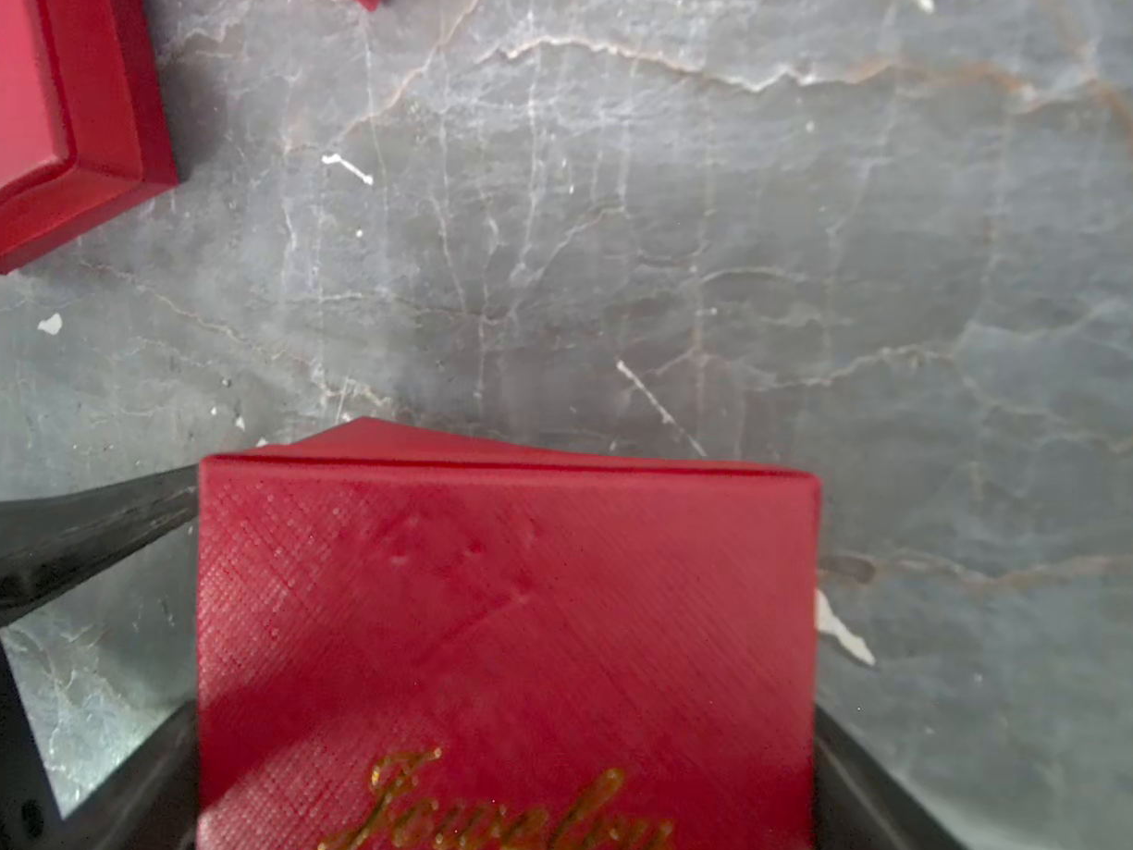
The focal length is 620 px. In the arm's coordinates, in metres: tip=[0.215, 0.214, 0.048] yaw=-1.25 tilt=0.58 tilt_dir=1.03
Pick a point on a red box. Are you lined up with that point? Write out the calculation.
Red box: pixel (506, 658)
Going straight down, the gripper lands at: (495, 726)
Error right in the picture: about 0.008 m
Error up in the picture: about 0.017 m
Picture right, in the arm's axes = (cos(yaw), sin(yaw)) = (cos(-1.25), sin(-1.25)) = (0.315, -0.949)
Picture up, in the arm's axes = (-sin(yaw), cos(yaw)) = (0.949, 0.315)
Move = error right * picture right + error up * picture up = 0.008 * (0.315, -0.949) + 0.017 * (0.949, 0.315) = (0.019, -0.002) m
Goal = tip + move = (0.215, 0.214) + (0.019, -0.002) = (0.234, 0.212) m
Distance to move = sqrt(0.019^2 + (-0.002)^2) = 0.019 m
Lined up (within 0.02 m)? 0.019 < 0.02, so yes
